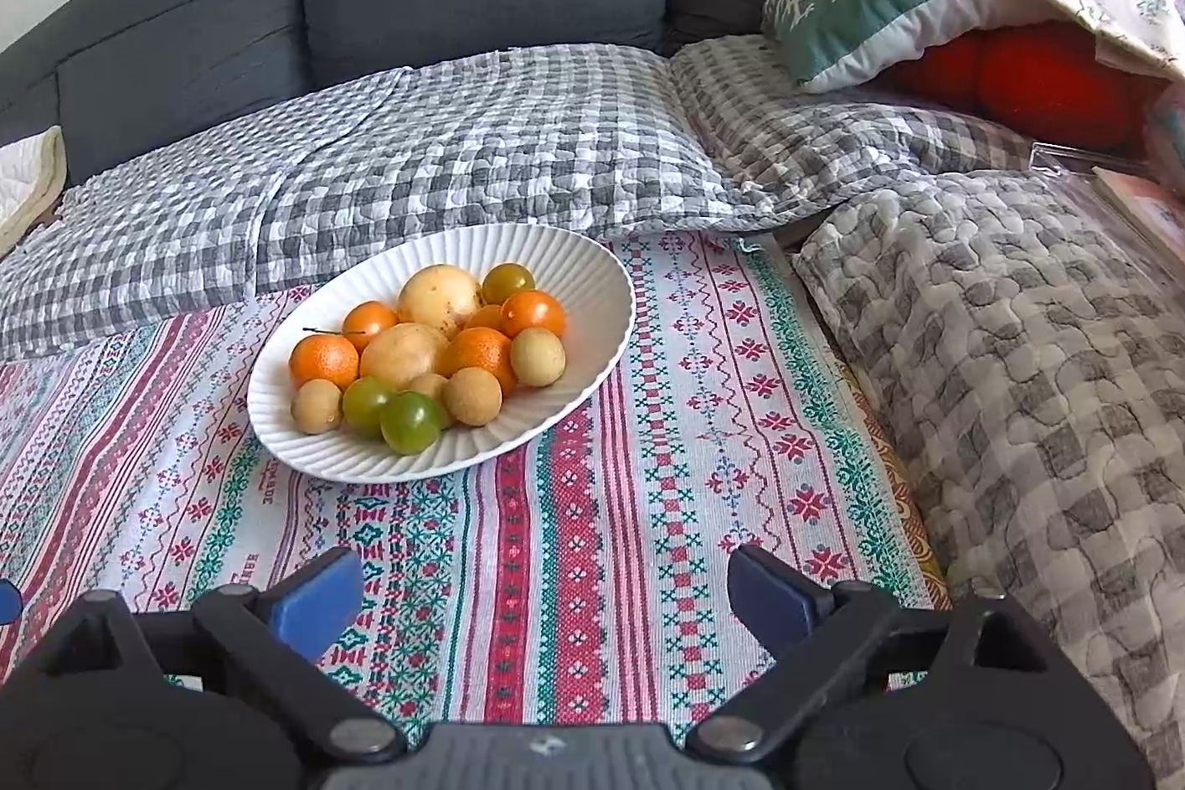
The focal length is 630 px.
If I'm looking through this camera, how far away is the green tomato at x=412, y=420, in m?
0.262 meters
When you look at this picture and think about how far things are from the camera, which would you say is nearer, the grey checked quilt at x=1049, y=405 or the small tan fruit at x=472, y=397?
the grey checked quilt
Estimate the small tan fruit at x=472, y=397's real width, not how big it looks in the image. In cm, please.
2.7 centimeters
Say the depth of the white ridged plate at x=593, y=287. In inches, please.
13.1 inches
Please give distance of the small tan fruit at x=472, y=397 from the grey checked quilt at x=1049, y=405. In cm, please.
24.8 centimeters
